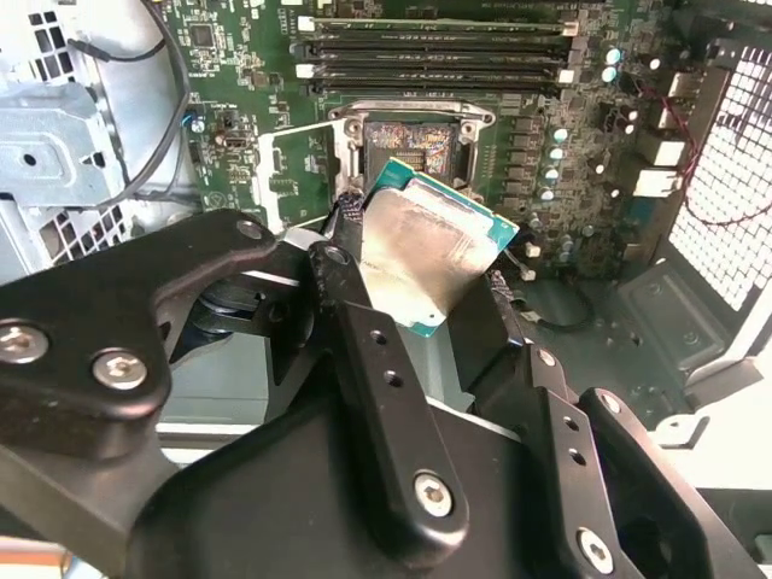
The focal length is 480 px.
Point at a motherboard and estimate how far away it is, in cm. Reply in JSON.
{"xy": [521, 103], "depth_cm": 28.9}
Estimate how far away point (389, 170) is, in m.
0.133
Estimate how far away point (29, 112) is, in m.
0.218
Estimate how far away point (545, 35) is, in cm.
26.3
